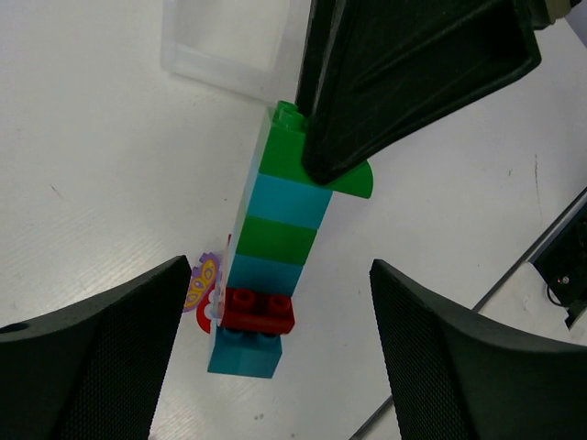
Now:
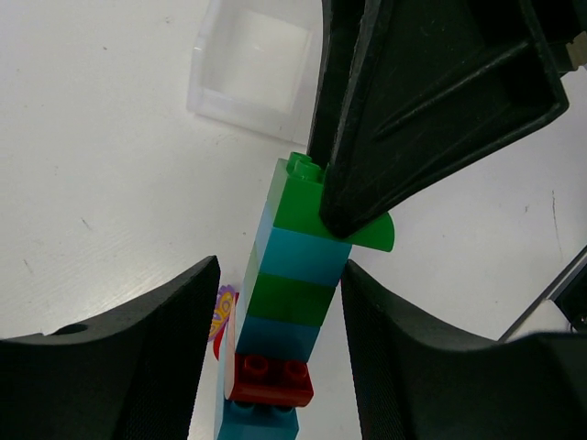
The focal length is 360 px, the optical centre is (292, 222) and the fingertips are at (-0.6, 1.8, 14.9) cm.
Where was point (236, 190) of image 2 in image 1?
[216, 154]
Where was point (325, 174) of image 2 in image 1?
[307, 123]
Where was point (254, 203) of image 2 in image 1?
[236, 168]
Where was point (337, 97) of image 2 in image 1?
[321, 46]
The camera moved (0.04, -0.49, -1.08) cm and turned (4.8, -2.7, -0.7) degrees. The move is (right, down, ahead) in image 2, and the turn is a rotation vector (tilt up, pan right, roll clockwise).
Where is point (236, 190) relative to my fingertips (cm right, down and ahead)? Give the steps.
Same point in image 1: (216, 154)
Lens distortion: small
Corrected for the turn = (216, 154) rotated by (-4.8, 2.7, 0.7) degrees = (235, 184)
Shift in y = 184 - 190 = -6 px, too small to triangulate
Depth by eye ≈ 40.5 cm
Right of the camera = (x - centre x) × depth / focal length = (236 - 292) × 40.5 / 360 = -6.3 cm
Down from the camera = (y - centre y) × depth / focal length = (190 - 222) × 40.5 / 360 = -3.6 cm
Offset = (right, down, depth) - fingertips = (-6.3, -3.6, 40.5) - (-0.6, 1.8, 14.9) = (-5.7, -5.4, 25.6) cm
Between the fingers? no
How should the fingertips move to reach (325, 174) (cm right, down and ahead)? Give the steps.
Same point in image 1: (307, 123)
Lens distortion: small
Corrected for the turn = (307, 123) rotated by (-4.8, 2.7, 0.7) degrees = (325, 155)
Shift in y = 155 - 174 = -19 px
Pixels from centre = 155 - 222 = -67 px
Depth = (focal length × move down - pixels from centre × move ahead) / shift = (360 × (-0.49) - (-67) × (-1.08)) / (-19) = (-176.4 - 72.36) / (-19) = -248.76 / (-19) = 13.1 cm
Right of the camera = (x - centre x) × depth / focal length = (325 - 292) × 13.1 / 360 = 1.2 cm
Down from the camera = (y - centre y) × depth / focal length = (174 - 222) × 13.1 / 360 = -1.7 cm
Offset = (right, down, depth) - fingertips = (1.2, -1.7, 13.1) - (-0.6, 1.8, 14.9) = (1.8, -3.5, -1.8) cm
Between the fingers? no
